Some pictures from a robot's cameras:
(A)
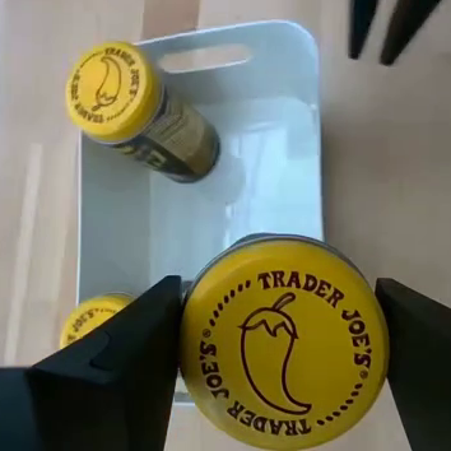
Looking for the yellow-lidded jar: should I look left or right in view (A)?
Left.

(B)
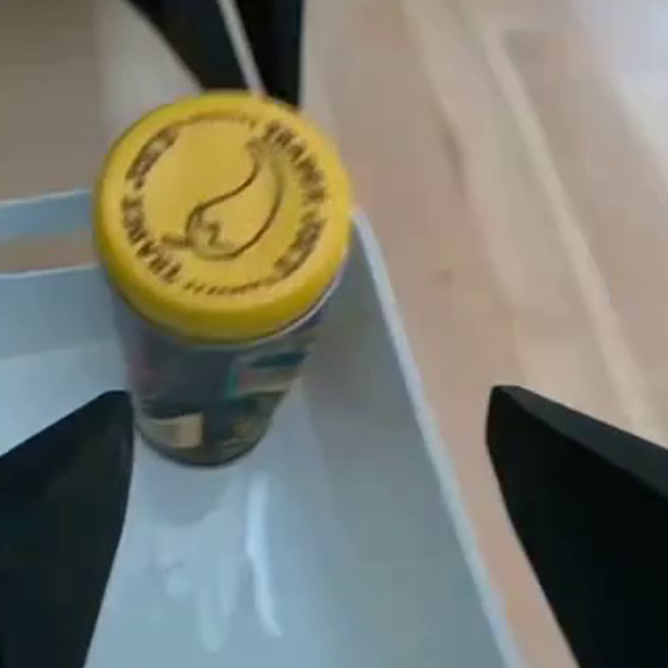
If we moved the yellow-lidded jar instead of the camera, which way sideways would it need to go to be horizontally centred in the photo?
Right.

